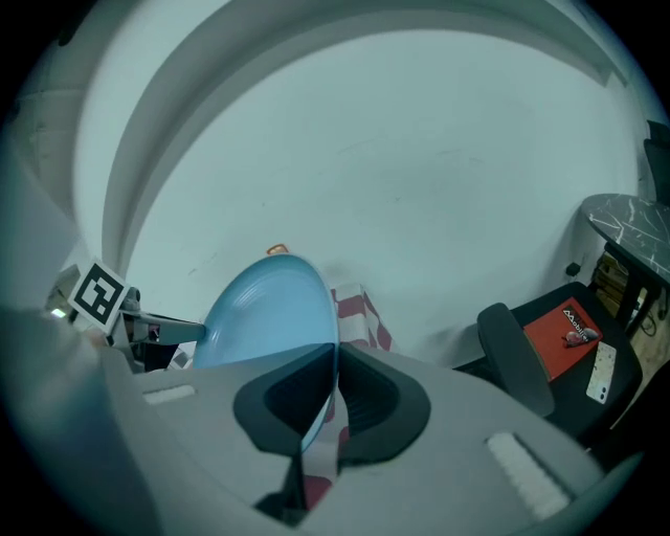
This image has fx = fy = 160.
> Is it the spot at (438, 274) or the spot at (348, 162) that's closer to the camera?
Measured from the camera, the closer of the spot at (438, 274) and the spot at (348, 162) is the spot at (348, 162).
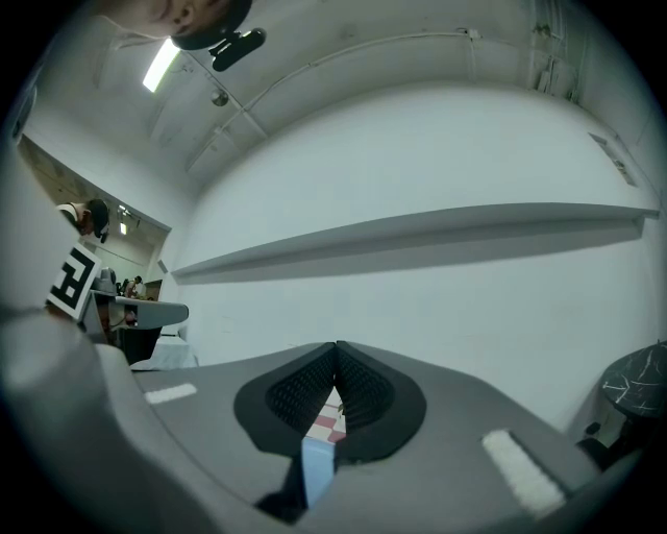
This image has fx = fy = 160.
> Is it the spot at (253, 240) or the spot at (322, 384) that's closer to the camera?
Measured from the camera, the closer of the spot at (253, 240) and the spot at (322, 384) is the spot at (322, 384).
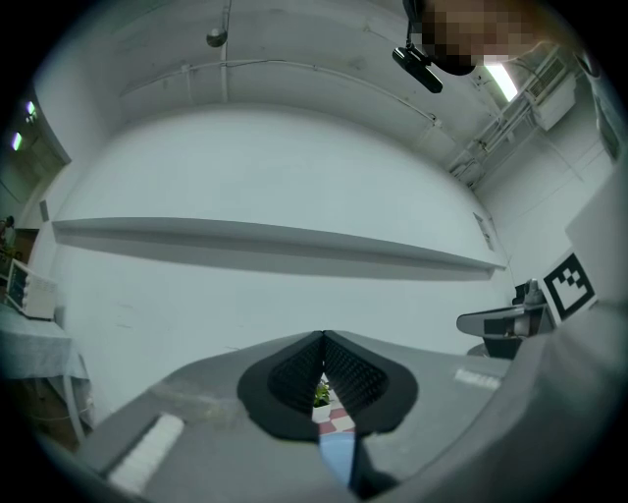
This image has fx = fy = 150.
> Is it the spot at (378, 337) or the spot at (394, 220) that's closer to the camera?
Measured from the camera, the closer of the spot at (378, 337) and the spot at (394, 220) is the spot at (378, 337).
